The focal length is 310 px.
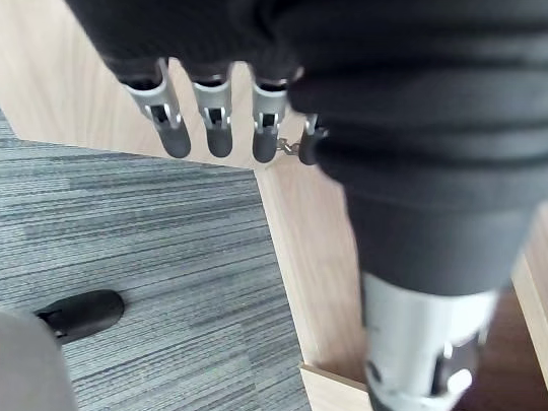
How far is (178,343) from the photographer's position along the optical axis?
0.535 metres

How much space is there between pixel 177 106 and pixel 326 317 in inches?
22.38

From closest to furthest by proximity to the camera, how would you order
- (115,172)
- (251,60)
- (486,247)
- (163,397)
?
1. (486,247)
2. (251,60)
3. (163,397)
4. (115,172)

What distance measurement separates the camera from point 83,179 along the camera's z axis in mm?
529

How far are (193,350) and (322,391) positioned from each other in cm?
26.0

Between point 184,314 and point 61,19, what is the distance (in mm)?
462

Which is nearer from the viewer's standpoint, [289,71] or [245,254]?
[289,71]

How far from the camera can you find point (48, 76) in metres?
0.320

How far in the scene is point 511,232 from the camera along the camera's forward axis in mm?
45

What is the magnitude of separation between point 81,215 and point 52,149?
12.5 centimetres

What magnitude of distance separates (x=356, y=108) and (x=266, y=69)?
0.139 feet

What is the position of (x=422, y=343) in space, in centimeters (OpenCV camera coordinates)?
(2.5, 2.4, 5.3)

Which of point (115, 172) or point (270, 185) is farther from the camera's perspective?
point (270, 185)

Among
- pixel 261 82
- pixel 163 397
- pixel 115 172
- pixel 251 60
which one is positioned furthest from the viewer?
pixel 115 172

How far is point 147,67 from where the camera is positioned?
10.2 centimetres

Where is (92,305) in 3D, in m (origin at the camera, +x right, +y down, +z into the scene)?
(-0.287, 0.159, 0.472)

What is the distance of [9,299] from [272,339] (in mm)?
450

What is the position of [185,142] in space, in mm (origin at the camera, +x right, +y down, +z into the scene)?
(-52, -37, 179)

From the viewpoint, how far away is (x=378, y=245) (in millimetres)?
52

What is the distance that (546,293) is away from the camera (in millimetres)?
301

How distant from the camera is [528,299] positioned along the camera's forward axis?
0.968 ft

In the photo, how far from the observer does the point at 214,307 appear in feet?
1.903

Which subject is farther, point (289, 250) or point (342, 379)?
point (289, 250)
